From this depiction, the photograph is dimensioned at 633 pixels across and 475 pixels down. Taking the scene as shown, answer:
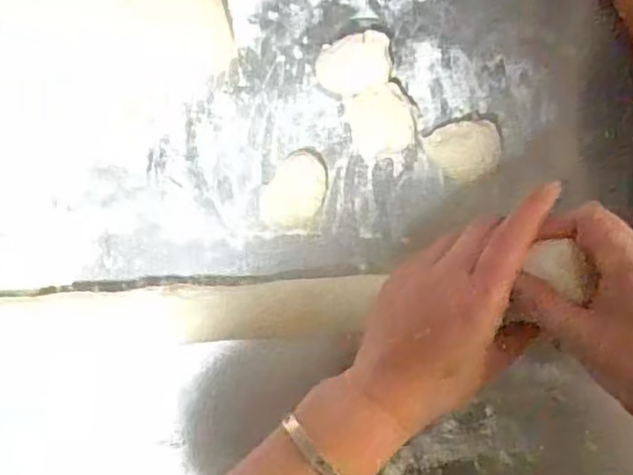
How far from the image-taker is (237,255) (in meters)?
0.47

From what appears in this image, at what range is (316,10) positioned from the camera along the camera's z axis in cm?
46.2

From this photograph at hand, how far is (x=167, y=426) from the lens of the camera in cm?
46.0

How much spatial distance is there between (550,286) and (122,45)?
34.3 centimetres

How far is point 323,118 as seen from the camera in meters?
0.46

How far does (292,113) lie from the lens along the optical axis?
0.46 meters

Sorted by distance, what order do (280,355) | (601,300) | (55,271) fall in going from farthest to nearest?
(55,271) → (280,355) → (601,300)

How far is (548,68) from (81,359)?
0.39 metres

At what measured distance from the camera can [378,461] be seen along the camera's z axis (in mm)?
327

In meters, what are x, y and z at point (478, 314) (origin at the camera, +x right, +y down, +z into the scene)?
(0.081, 0.038, 0.323)

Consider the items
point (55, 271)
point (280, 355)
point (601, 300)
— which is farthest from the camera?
point (55, 271)

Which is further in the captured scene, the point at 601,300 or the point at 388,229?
the point at 388,229

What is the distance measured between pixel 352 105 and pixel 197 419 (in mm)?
242

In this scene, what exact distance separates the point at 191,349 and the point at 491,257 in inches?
8.72

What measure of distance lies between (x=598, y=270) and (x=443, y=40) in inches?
8.44

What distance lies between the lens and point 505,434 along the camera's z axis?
1.481 feet

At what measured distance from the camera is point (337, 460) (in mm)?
324

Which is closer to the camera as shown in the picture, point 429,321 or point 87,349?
point 429,321

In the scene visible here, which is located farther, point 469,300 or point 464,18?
point 464,18

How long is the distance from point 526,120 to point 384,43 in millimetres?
113

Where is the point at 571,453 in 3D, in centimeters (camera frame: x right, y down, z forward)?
(17.6, 14.9, 44.3)

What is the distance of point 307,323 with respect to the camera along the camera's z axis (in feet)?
1.43

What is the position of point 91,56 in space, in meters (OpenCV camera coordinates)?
(-0.164, -0.132, 0.476)
